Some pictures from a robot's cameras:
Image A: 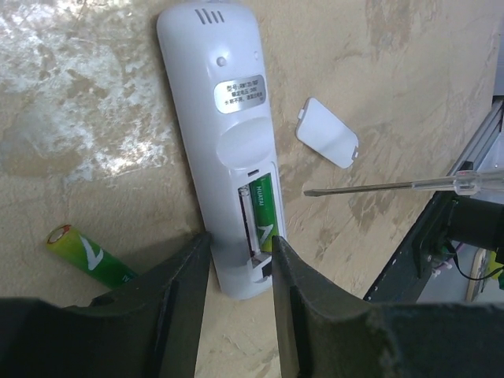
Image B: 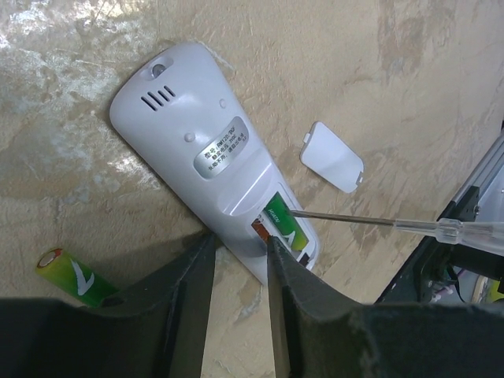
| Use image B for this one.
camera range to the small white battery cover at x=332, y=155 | 19.6 cm. |
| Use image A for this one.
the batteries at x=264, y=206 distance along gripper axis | 1.4 cm. |
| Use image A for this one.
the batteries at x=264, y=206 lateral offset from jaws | Right by 1.2 cm. |
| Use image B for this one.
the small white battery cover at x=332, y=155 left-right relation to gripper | Right. |
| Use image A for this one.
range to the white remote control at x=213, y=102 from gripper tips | 6.7 cm. |
